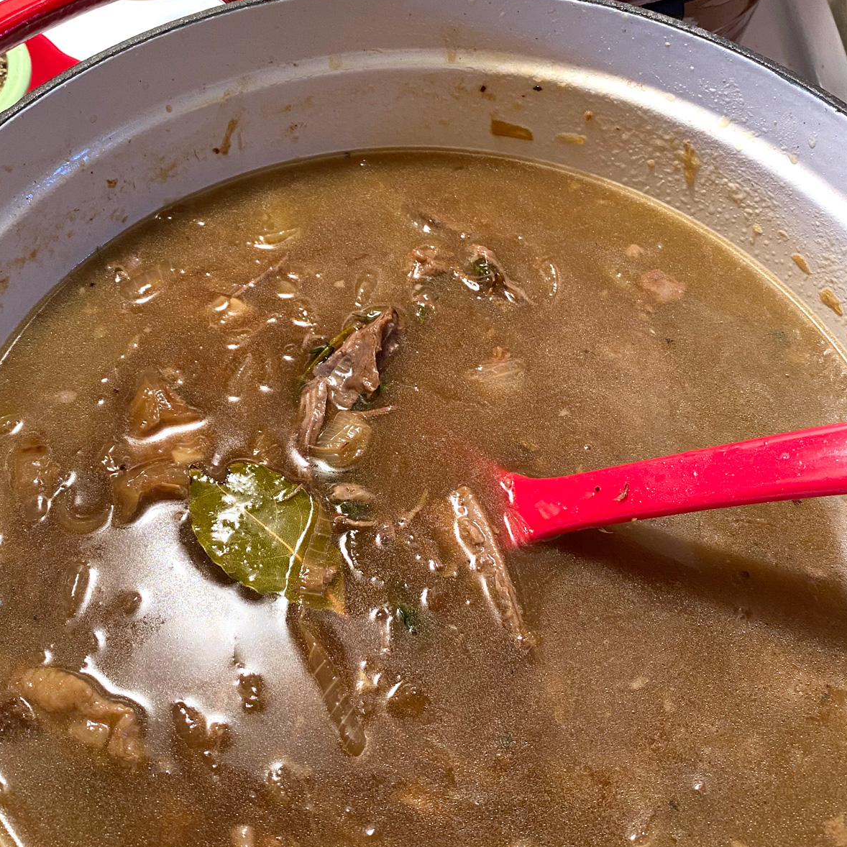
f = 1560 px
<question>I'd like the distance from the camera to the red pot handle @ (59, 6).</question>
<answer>Approximately 40.8 centimeters.</answer>
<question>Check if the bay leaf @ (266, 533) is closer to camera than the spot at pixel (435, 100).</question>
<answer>yes</answer>
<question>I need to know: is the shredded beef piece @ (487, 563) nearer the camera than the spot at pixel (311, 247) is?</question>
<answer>yes</answer>
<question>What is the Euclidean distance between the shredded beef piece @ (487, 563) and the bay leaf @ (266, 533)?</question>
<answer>About 5.6 centimeters.</answer>
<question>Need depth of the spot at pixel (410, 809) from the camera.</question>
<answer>It's roughly 36.1 centimeters from the lens.</answer>
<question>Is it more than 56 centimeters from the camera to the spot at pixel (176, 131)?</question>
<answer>no</answer>
